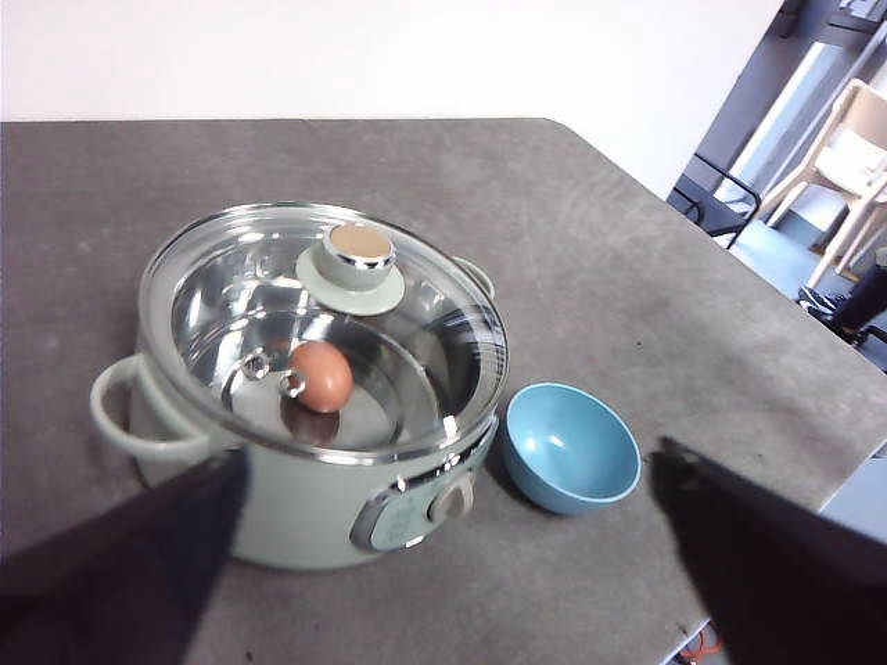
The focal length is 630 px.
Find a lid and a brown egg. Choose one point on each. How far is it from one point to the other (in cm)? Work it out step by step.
Lid: at (259, 280), depth ≈ 45.4 cm
Brown egg: at (325, 370), depth ≈ 45.4 cm
Gap in the image plane ≈ 8.0 cm
Depth gap = 45.4 − 45.4 = 0.0 cm
Total distance = √(gap in the image plane² + depth gap²) = √(8.0² + 0.0²) = 8.0 cm
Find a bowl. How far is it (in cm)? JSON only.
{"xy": [571, 450], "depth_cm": 55.1}
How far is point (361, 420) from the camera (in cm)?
51.1
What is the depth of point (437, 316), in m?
0.506
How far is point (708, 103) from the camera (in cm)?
155.4
